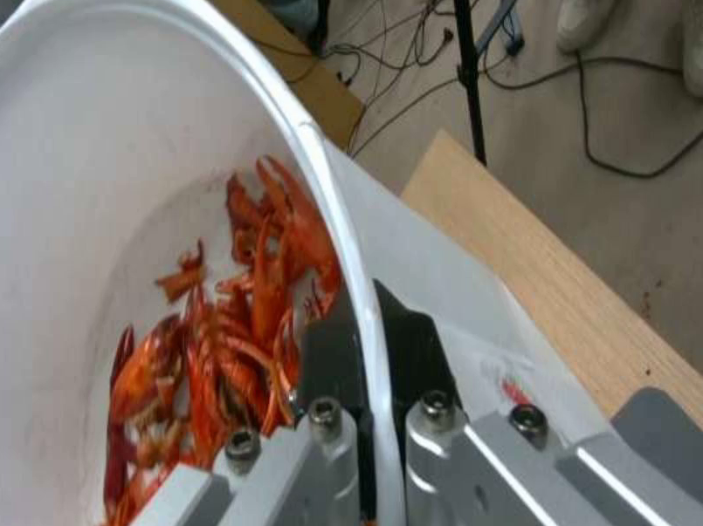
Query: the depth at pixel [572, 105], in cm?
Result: The camera is 123.9cm from pixel [572, 105].
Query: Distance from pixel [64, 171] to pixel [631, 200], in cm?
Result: About 121.7cm apart.
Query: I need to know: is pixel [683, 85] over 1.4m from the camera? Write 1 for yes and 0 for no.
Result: 0
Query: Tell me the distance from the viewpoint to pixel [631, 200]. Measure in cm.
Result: 109.0cm from the camera.
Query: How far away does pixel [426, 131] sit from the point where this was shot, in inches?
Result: About 62.1in from the camera.
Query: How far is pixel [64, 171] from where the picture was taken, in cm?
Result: Pixel [64, 171] sits about 19.1cm away.
